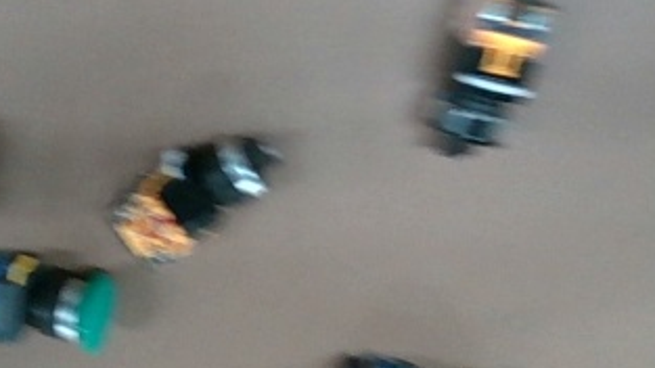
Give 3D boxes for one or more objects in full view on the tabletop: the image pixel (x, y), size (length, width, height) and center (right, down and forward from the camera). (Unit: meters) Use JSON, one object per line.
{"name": "small toy truck", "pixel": [162, 218], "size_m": [0.079, 0.040, 0.026], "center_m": [-0.062, 0.001, 0.373]}
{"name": "teal round cap", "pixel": [97, 304], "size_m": [0.038, 0.014, 0.031], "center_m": [-0.110, 0.059, 0.391]}

